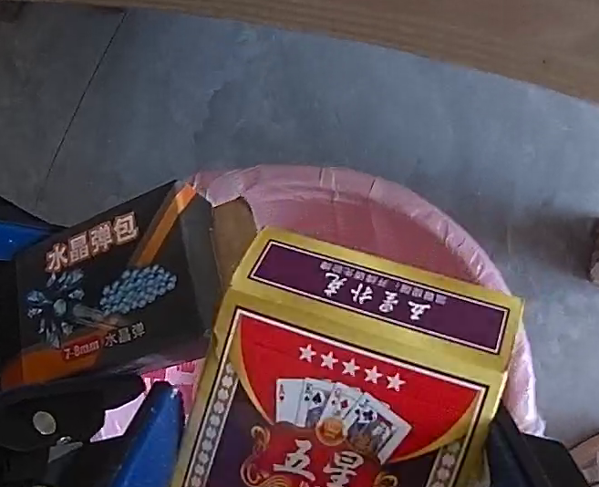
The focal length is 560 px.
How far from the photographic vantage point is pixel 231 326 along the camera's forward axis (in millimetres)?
111

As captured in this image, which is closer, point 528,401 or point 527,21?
point 527,21

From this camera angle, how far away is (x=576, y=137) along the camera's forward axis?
1.740ft

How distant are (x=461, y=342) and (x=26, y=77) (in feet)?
2.650

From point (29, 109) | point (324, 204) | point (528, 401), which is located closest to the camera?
point (528, 401)

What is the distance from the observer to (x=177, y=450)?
0.349 feet

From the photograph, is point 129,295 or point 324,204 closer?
point 129,295

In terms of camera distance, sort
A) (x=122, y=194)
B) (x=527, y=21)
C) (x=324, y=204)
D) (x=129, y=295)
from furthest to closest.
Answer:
1. (x=122, y=194)
2. (x=324, y=204)
3. (x=129, y=295)
4. (x=527, y=21)

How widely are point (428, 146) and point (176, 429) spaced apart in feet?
1.662

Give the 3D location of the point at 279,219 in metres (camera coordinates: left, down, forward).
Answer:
(0.013, -0.015, 0.353)

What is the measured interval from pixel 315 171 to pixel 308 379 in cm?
20.8

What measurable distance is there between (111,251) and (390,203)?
162 millimetres

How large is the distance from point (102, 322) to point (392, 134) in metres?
0.466

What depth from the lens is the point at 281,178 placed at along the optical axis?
0.307 metres

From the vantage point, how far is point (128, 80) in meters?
0.677

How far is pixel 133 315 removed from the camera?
16.0 centimetres

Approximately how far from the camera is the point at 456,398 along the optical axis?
0.098 metres

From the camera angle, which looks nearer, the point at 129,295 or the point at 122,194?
the point at 129,295

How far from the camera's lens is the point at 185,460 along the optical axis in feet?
0.348

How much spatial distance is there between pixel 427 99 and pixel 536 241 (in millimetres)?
189

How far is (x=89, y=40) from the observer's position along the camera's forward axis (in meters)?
0.710

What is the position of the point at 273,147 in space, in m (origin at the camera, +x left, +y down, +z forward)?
(0.028, -0.105, 0.609)

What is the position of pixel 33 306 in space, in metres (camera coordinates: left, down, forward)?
(0.090, 0.021, 0.173)
